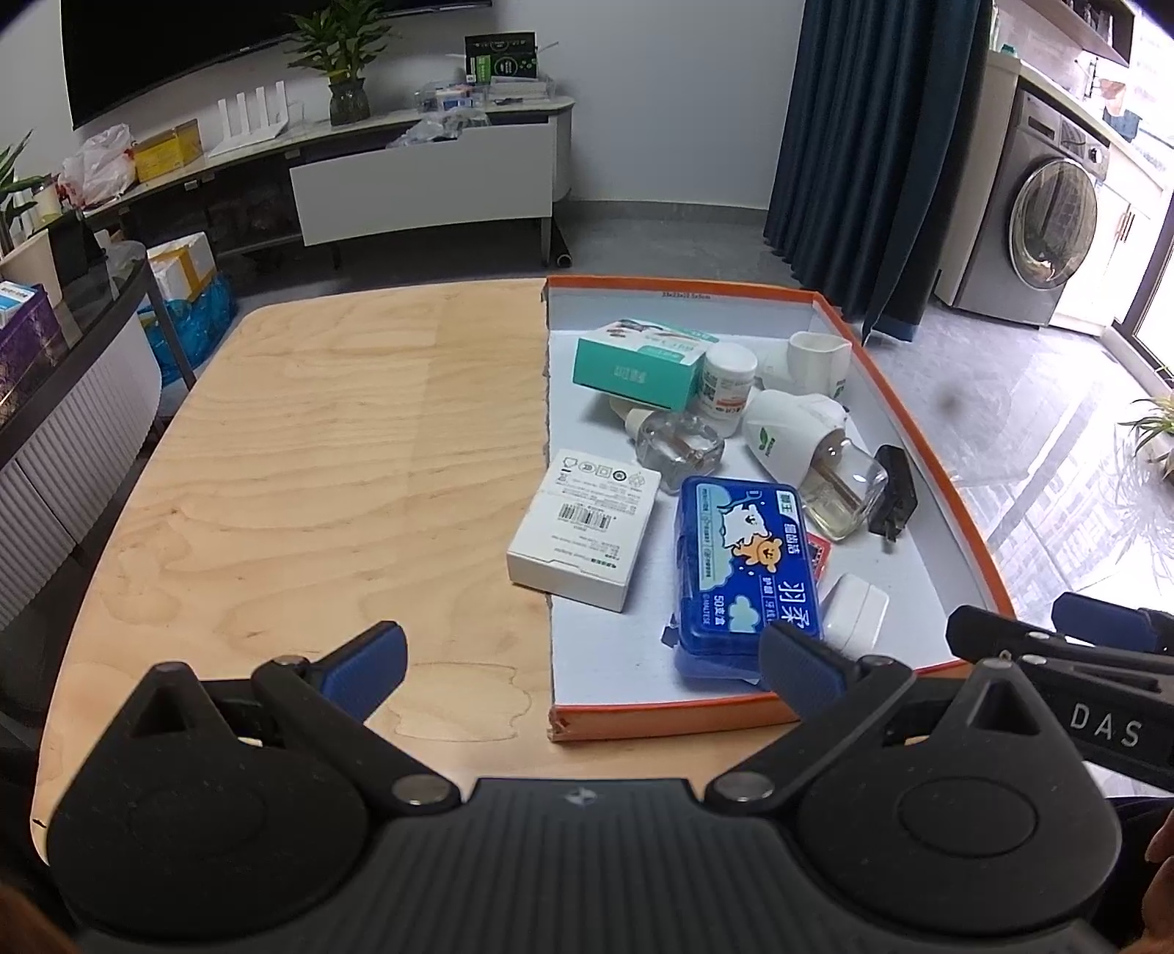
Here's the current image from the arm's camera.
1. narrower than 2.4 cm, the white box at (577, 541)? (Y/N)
N
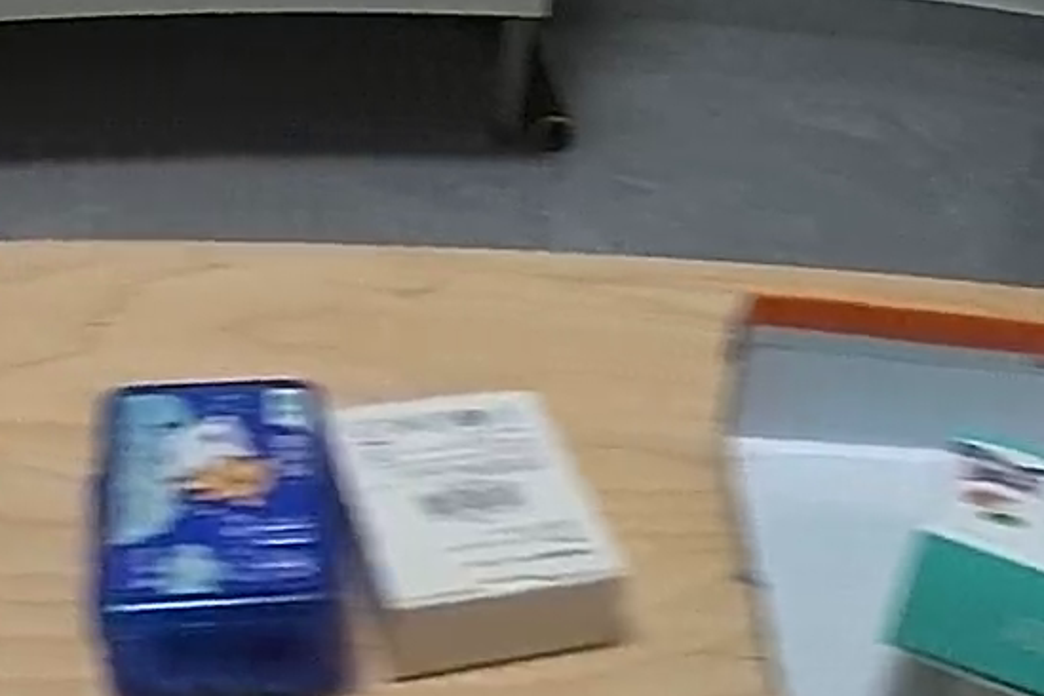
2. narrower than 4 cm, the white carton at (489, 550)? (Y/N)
N
